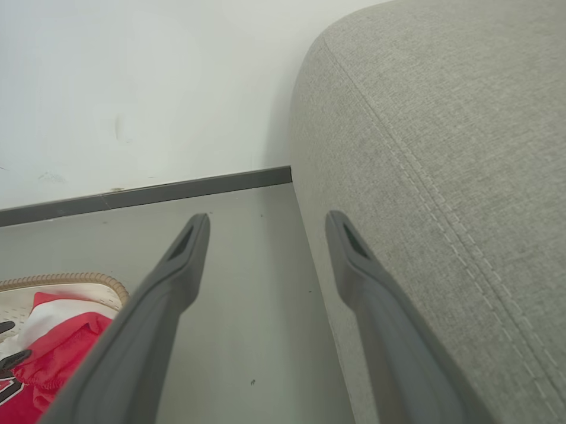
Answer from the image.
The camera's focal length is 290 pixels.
1. Do you think the dark skirting strip at (109, 201) or the white wall at (80, 88) is closer to the camera?
The white wall
2. Do you think the point at (60, 378) or the point at (531, 388) is closer to the camera?
The point at (531, 388)
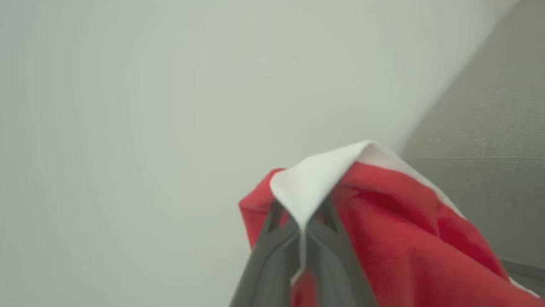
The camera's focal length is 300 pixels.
3. Do you think the point at (435, 175) or the point at (485, 152) is closer to the camera?
The point at (485, 152)
